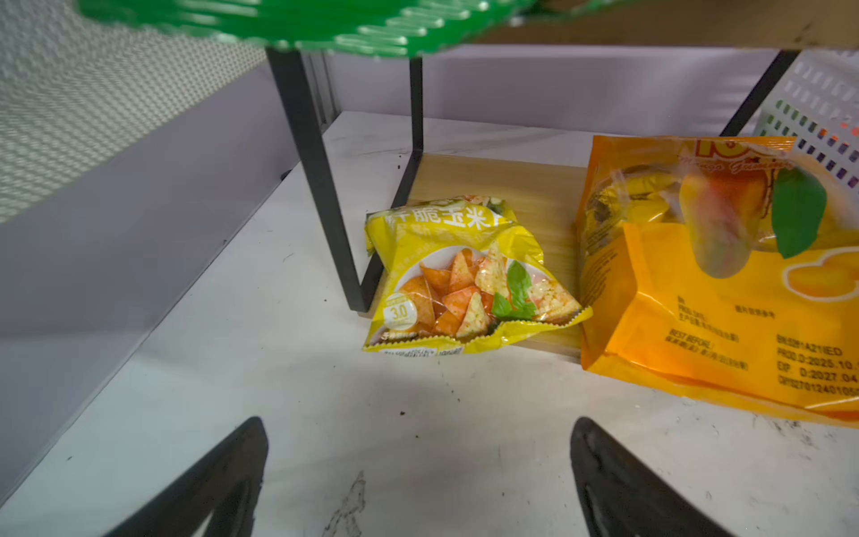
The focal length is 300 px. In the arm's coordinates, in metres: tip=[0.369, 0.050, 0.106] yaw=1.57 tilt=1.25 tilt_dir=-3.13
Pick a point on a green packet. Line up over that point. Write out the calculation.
Green packet: pixel (298, 23)
Spot straight below the gripper: (427, 498)
Error right in the image: about -0.015 m
Error up in the image: about 0.030 m
Image right, in the arm's axes = (cos(yaw), sin(yaw)) = (cos(1.57), sin(1.57)) = (0.001, 1.000)
Image up, in the arm's axes = (-sin(yaw), cos(yaw)) = (-1.000, 0.001)
Move = error right * image right + error up * image up = -0.015 * (0.001, 1.000) + 0.030 * (-1.000, 0.001) = (-0.030, -0.015) m
New position = tip + move = (0.369, 0.050) + (-0.030, -0.015) = (0.339, 0.035) m
Length of the move = sqrt((-0.030)^2 + (-0.015)^2) = 0.034 m
Lined up already (within 0.02 m)? 0.034 >= 0.02, so no
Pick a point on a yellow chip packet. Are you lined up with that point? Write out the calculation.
Yellow chip packet: pixel (464, 283)
Spot straight below the gripper: (427, 498)
Error right in the image: about 0.024 m
Error up in the image: about 0.082 m
Image right, in the arm's axes = (cos(yaw), sin(yaw)) = (cos(1.57), sin(1.57)) = (0.001, 1.000)
Image up, in the arm's axes = (-sin(yaw), cos(yaw)) = (-1.000, 0.001)
Move = error right * image right + error up * image up = 0.024 * (0.001, 1.000) + 0.082 * (-1.000, 0.001) = (-0.082, 0.024) m
New position = tip + move = (0.369, 0.050) + (-0.082, 0.024) = (0.287, 0.074) m
Length of the move = sqrt((-0.082)^2 + 0.024^2) = 0.085 m
Lined up (within 0.02 m)? 0.085 >= 0.02, so no
